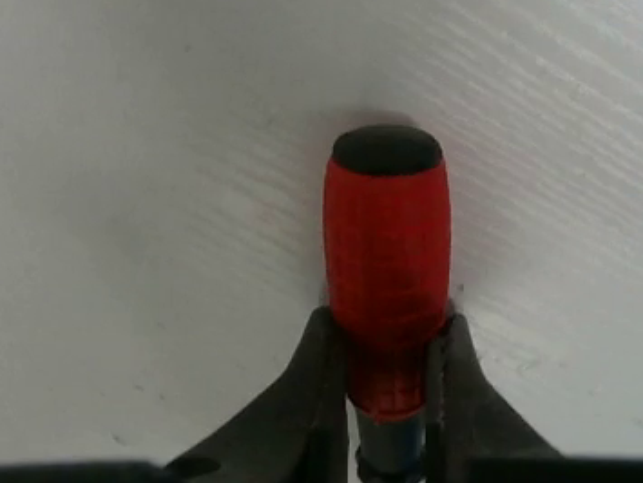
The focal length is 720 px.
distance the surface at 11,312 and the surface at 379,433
3.2 inches
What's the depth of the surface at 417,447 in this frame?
5.9 inches
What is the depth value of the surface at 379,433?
5.8 inches
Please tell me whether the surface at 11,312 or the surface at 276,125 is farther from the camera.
The surface at 11,312
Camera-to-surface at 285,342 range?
6.2 inches
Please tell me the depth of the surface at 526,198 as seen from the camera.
5.3 inches
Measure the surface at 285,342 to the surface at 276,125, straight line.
2.0 inches
